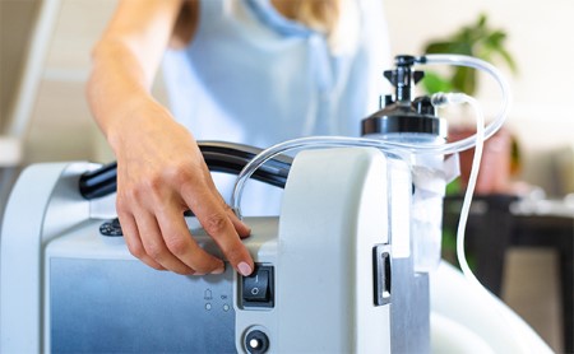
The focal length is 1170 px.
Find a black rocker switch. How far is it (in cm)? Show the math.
Position in the image: (258, 287)
Edge pixels: (253, 306), (264, 265)
Span in the image = sqrt((264 - 253)**2 + (306 - 265)**2) = 42 px
Real span ~ 3.2 cm
Distance = focal length * real span / span in the image = 1170 * 3.2 / 42 = 89.1 cm
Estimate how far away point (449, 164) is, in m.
1.059
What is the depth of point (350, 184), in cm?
84.7
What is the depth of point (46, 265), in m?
1.009
